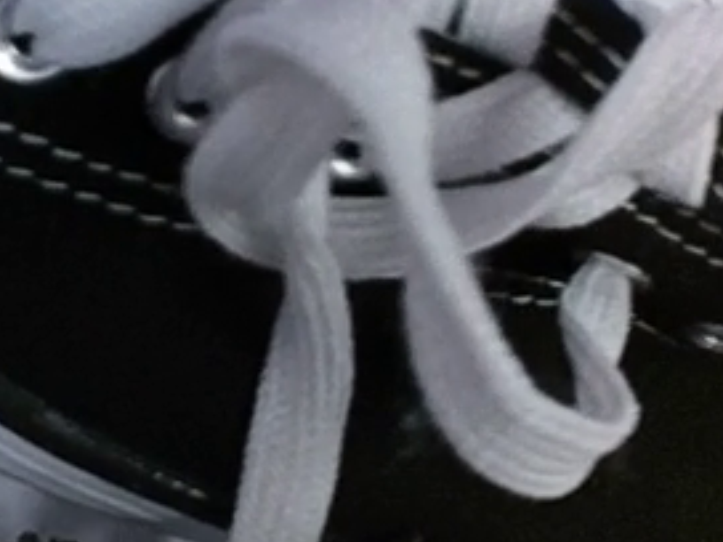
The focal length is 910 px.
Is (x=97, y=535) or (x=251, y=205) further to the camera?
(x=97, y=535)

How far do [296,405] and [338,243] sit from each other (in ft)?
0.054

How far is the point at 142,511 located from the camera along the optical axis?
0.092 meters

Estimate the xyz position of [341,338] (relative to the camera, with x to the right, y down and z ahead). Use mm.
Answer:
(-2, 6, 81)

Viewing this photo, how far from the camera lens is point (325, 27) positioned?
0.061 metres

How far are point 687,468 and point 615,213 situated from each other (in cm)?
4.4

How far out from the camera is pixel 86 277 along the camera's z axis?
81mm

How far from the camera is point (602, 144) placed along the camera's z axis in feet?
0.254

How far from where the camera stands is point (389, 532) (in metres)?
0.097

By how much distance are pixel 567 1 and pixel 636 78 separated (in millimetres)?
11

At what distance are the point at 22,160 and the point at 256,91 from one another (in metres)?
0.024

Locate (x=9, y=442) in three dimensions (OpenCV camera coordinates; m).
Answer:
(-0.034, 0.018, 0.083)

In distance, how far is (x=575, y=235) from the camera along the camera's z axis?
0.297 ft

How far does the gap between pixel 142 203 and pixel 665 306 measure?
59 millimetres

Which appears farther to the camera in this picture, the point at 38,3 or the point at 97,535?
the point at 97,535

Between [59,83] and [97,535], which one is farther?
[97,535]

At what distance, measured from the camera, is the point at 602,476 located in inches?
4.25

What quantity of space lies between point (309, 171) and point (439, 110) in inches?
0.72

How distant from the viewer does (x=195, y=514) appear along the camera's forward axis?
90mm

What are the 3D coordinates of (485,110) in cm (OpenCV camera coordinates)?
(1.2, -1.5, 8.2)

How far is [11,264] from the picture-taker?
0.254ft
